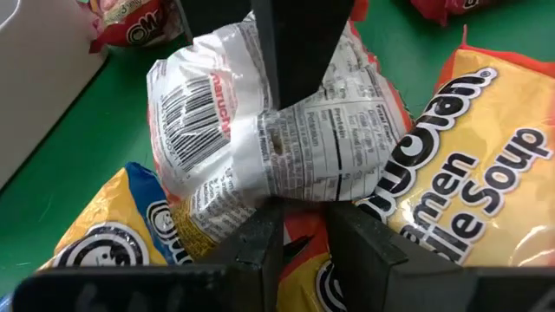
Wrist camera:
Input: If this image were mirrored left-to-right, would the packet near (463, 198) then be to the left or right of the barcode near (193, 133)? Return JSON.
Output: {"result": "left"}
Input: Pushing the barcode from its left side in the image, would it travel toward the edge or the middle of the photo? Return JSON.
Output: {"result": "the middle"}
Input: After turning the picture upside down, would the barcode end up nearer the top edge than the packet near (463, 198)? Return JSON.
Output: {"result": "no"}
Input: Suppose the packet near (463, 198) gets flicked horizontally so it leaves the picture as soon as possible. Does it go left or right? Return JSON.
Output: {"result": "right"}
